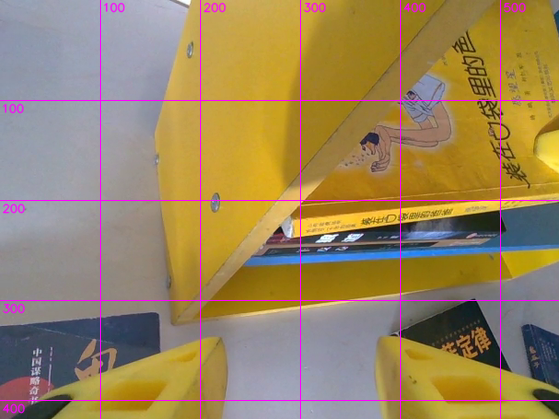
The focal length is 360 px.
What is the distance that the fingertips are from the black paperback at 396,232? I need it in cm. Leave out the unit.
14.5
